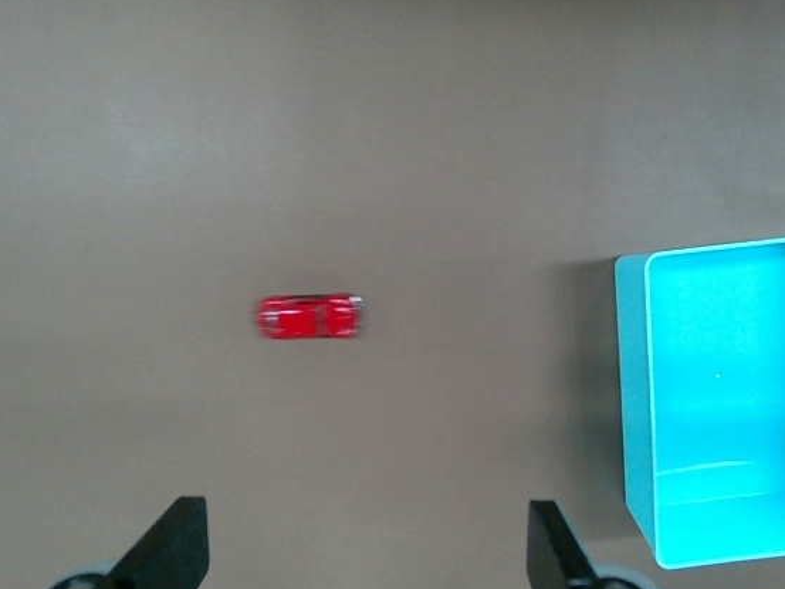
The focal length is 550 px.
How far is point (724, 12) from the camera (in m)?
0.564
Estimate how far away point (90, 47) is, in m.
0.563
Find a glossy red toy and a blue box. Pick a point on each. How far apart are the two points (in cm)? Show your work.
Glossy red toy: at (284, 317), depth ≈ 58.6 cm
Blue box: at (738, 334), depth ≈ 61.7 cm
Offset in the image plane ≈ 50.6 cm
Depth offset = 61.7 − 58.6 = 3.1 cm
Distance = √(offset in the image plane² + depth offset²) = √(50.6² + 3.1²) = 50.7 cm
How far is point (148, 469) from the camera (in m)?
0.634
